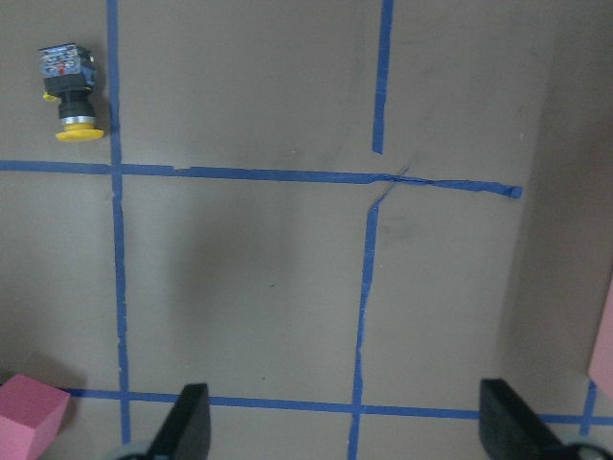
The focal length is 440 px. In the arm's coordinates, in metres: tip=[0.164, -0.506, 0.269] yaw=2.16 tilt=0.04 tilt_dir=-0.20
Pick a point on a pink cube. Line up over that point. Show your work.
Pink cube: at (33, 406)
Spot straight below the gripper: (332, 254)
Gap right in the picture ≈ -0.291 m
Gap up in the picture ≈ -0.140 m
Picture right, in the arm's axes = (cos(yaw), sin(yaw)) = (cos(2.16), sin(2.16)) = (-0.556, 0.831)
Picture up, in the arm's axes = (-sin(yaw), cos(yaw)) = (-0.831, -0.556)
Move = gap right × picture right + gap up × picture up = -0.291 × (-0.556, 0.831) + (-0.140) × (-0.831, -0.556) = (0.278, -0.164) m
New position = tip + move = (0.164, -0.506) + (0.278, -0.164) = (0.442, -0.670) m
Distance to move = √(0.278² + (-0.164)²) = 0.323 m
Lined up before moving (within 0.02 m)? 0.323 ≥ 0.02, so no
